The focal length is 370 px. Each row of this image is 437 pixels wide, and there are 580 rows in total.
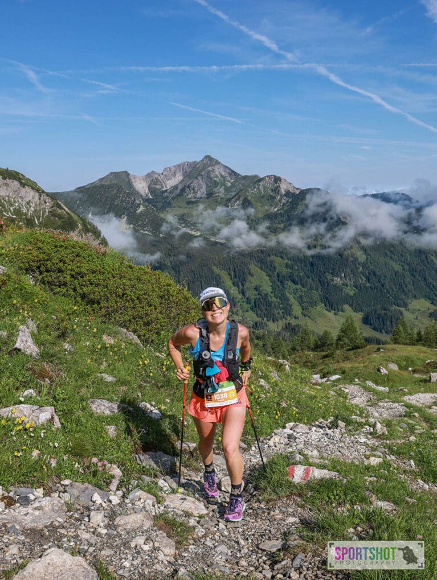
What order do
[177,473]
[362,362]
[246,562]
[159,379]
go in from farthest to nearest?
[362,362]
[159,379]
[177,473]
[246,562]

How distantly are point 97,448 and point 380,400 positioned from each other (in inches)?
781

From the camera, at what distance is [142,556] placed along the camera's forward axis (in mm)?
4758

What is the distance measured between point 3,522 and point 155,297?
1091 centimetres

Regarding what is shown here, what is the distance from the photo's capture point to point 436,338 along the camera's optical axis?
2938 inches

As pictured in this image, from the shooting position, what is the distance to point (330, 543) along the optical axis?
504 centimetres

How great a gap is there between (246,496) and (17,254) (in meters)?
12.1

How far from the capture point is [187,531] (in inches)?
217

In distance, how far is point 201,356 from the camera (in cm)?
632

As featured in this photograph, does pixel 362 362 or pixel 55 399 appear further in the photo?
pixel 362 362

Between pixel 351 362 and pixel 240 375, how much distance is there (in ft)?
145

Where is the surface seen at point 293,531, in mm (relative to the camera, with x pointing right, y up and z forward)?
(1126, -3654, 5566)

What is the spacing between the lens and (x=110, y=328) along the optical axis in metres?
12.9

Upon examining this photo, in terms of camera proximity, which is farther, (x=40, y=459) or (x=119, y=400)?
(x=119, y=400)

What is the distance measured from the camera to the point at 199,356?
6.36 metres

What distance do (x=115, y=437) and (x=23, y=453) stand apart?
6.20ft

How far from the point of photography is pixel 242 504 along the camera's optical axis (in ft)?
20.4

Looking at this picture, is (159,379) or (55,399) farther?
(159,379)

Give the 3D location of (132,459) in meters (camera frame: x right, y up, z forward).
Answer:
(-1.70, -3.35, 7.29)

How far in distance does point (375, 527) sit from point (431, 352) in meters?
53.4

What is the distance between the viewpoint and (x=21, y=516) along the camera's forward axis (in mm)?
4949

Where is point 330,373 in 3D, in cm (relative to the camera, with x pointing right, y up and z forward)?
(1209, -902, 3972)

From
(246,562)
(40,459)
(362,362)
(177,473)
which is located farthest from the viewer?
(362,362)
